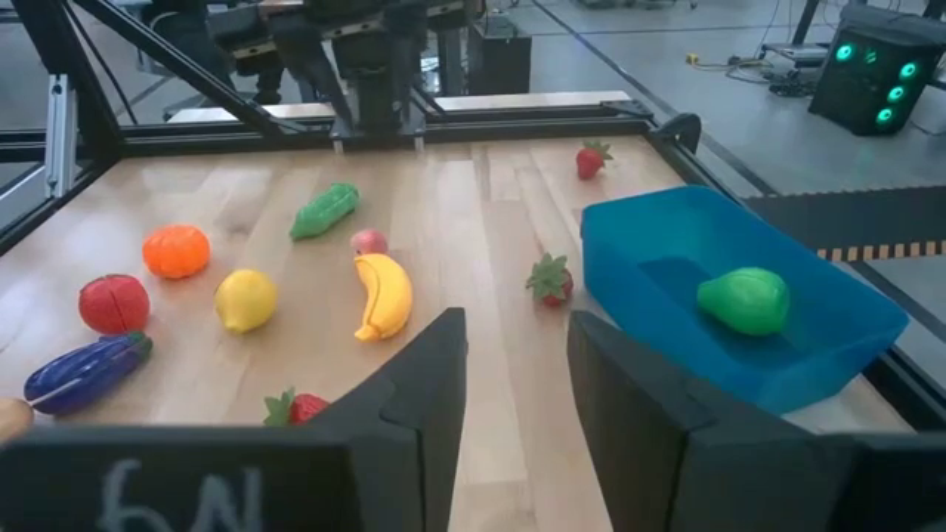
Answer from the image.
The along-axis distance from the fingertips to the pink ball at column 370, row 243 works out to 12.3 inches.
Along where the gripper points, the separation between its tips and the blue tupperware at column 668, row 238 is 12.4 inches.
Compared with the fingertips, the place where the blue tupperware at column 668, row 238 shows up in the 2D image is higher.
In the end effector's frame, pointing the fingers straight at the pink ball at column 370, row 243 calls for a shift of 4.0 inches left and 3.1 inches down.
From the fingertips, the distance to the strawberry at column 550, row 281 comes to 11.0 inches.
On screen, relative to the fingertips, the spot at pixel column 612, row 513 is lower.
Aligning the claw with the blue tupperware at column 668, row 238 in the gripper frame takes 6.5 inches right and 2.9 inches down.
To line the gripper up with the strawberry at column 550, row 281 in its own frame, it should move 2.0 inches right and 3.6 inches down.
